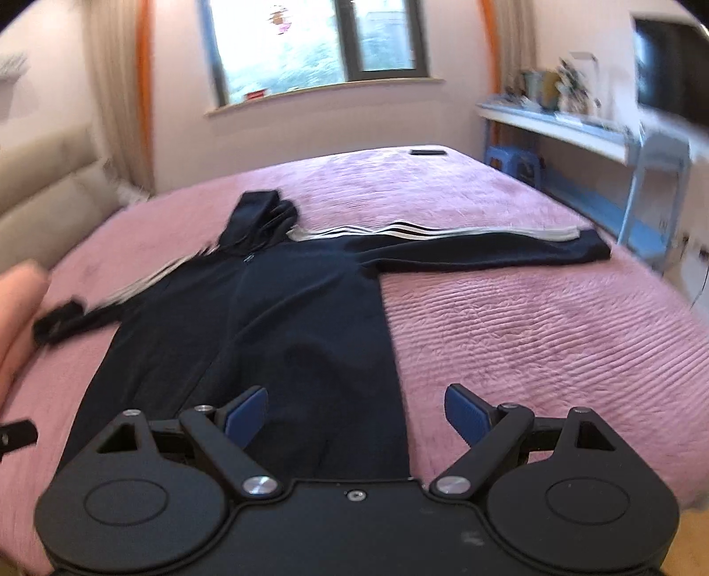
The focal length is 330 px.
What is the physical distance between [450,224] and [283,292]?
1.318 ft

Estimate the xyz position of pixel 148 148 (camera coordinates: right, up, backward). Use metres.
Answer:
(-1.506, 1.181, -1.766)

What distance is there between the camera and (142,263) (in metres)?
0.773

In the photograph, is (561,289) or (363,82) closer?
(561,289)

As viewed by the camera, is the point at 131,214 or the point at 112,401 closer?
the point at 112,401

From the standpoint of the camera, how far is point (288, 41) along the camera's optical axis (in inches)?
63.28

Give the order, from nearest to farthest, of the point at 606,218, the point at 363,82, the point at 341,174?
the point at 341,174 < the point at 606,218 < the point at 363,82

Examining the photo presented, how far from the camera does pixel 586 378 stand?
1.098ft

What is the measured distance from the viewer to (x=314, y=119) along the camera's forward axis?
190.9 cm

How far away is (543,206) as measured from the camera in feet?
2.478

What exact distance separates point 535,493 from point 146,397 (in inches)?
18.81

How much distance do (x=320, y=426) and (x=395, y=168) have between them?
103.4cm

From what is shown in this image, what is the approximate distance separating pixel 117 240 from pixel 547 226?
1.440 m

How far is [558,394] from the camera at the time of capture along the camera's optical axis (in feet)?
1.075

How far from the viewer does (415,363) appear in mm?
400

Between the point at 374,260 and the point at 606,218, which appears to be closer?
the point at 374,260

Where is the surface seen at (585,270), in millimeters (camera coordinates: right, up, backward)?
(423, 82, -508)

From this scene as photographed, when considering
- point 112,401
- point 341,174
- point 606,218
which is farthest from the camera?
point 606,218

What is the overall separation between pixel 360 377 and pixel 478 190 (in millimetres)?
740

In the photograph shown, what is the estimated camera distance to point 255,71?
5.588 feet

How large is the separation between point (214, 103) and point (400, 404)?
7.596 feet

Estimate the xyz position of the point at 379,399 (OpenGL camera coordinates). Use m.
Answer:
(0.021, -0.094, -0.352)

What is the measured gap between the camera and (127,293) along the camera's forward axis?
0.623m
